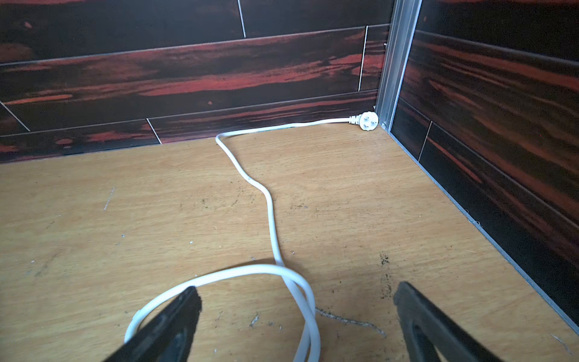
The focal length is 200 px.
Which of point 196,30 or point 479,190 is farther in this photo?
point 196,30

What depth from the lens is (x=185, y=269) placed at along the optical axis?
0.214 meters

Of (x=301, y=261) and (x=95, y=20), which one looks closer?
(x=301, y=261)

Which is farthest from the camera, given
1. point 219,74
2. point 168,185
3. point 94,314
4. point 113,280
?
point 219,74

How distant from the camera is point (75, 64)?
0.352m

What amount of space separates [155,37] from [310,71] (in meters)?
0.282

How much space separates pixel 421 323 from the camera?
0.254ft

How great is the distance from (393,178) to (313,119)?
0.773 feet

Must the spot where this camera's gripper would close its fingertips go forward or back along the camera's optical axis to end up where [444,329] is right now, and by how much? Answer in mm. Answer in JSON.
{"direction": "back", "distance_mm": 30}

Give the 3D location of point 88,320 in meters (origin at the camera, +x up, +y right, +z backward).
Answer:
(-0.120, -0.187, -0.184)

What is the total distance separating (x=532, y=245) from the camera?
0.741 feet

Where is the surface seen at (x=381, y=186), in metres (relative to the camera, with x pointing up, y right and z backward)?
(-0.009, 0.126, -0.292)

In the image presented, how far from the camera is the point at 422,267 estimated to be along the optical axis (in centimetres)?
20.0

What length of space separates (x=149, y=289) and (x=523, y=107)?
1.438ft

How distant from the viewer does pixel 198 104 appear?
42.0cm

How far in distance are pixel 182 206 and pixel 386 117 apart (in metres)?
0.424

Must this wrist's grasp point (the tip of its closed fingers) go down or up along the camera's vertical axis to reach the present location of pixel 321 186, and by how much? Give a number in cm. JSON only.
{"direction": "up", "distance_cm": 4.1}

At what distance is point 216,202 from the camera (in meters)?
0.286

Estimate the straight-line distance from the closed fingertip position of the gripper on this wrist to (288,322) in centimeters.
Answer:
9.9

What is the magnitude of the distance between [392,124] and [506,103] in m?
0.209

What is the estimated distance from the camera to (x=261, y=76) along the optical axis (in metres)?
0.405

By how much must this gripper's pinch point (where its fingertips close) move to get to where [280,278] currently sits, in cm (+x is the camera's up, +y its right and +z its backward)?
(-4.1, -1.4, -10.4)

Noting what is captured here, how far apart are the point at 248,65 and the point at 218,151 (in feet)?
0.541

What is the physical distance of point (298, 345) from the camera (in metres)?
0.159

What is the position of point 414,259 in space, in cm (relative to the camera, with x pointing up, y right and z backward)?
(-7.7, 12.3, -20.6)

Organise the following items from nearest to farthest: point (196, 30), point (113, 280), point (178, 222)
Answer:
point (113, 280) < point (178, 222) < point (196, 30)

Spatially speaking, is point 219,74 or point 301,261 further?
point 219,74
